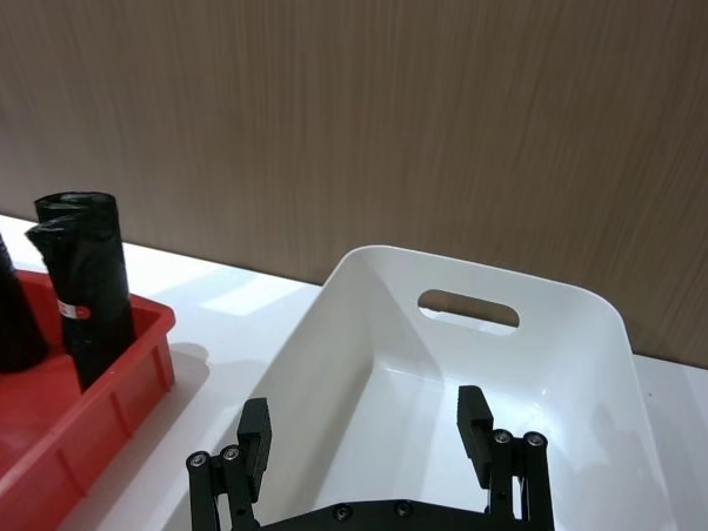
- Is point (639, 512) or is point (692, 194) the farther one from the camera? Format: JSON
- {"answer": "point (692, 194)"}
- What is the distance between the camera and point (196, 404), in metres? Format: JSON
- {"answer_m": 0.369}
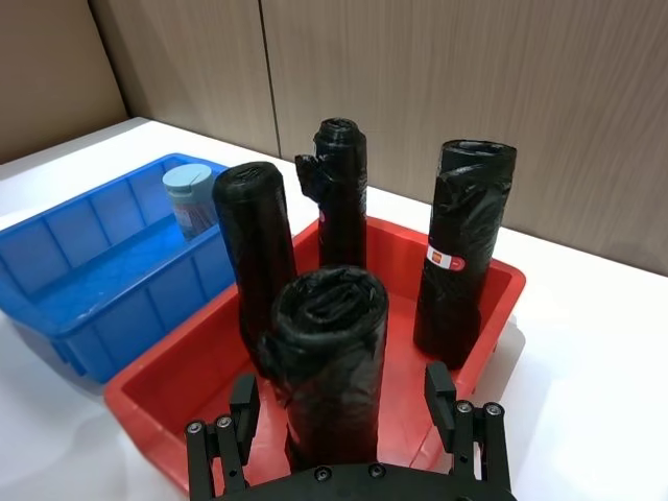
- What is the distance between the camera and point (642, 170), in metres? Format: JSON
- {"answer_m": 0.358}
